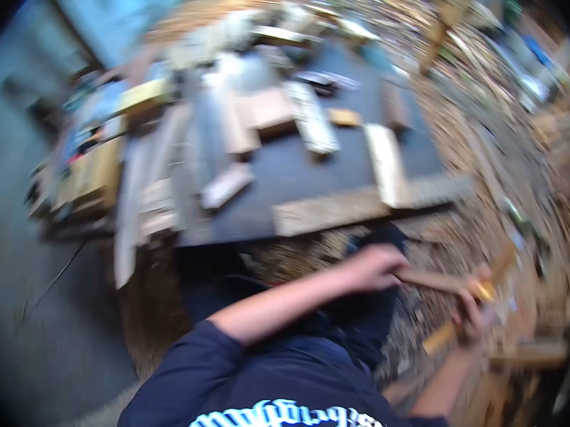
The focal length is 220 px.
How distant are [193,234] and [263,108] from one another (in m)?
0.268

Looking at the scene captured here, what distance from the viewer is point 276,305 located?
300 mm

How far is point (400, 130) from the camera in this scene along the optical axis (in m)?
0.365

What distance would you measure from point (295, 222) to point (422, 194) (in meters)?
0.226

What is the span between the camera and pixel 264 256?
96.4cm

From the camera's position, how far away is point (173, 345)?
0.839 feet

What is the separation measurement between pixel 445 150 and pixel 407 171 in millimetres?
1176

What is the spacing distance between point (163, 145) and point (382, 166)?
44.2 cm

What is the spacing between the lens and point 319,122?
37.3 centimetres

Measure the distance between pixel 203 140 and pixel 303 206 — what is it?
0.228m

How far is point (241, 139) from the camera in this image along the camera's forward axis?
0.369 metres

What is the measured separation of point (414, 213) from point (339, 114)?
90.0 centimetres

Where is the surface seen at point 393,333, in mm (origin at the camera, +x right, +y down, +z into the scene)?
(584, 637, 938)

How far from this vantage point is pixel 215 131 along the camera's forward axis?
1.264ft

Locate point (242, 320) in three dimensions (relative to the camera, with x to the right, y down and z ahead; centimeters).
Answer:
(-6.0, 15.2, 28.1)

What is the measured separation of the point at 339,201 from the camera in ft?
1.111

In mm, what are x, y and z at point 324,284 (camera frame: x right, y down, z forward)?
(61, 109, 325)

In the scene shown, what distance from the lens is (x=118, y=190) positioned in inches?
15.85
